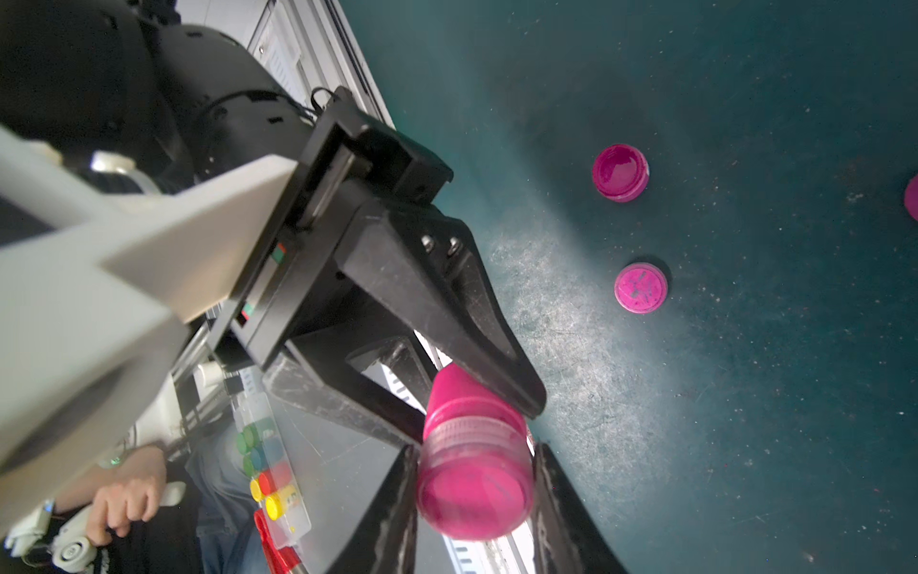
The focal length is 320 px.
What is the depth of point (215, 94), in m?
0.12
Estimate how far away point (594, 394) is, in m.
0.26
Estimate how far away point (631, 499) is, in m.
0.24
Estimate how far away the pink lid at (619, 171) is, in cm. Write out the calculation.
Real size ≈ 3.5 cm
Opposite edges: (595, 160), (646, 185)
Size in pixels = sqrt((646 - 595)^2 + (185 - 160)^2) = 57 px
Distance from the camera = focal length * real size / size in pixels = 320 * 3.5 / 57 = 19.6 cm
